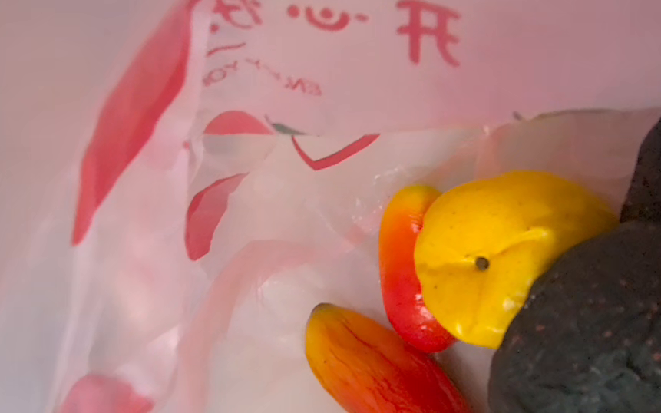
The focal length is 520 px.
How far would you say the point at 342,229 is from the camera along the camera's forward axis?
341mm

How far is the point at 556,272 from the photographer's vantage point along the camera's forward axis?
0.584 ft

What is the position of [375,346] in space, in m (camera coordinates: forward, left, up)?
(0.296, -0.023, -0.074)

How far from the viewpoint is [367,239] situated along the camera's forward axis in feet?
1.069

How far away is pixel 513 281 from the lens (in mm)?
203

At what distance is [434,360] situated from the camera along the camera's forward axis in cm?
29.0

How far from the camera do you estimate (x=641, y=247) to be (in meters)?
0.162

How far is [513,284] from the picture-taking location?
0.202 m

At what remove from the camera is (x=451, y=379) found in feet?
0.927

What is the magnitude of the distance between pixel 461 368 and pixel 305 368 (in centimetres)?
12.3

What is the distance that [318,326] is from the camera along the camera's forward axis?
0.317m

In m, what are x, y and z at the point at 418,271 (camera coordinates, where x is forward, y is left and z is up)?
(0.242, -0.038, -0.028)

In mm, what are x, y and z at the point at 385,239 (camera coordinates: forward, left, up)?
(282, -28, -17)

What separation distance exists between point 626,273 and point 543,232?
0.131 feet
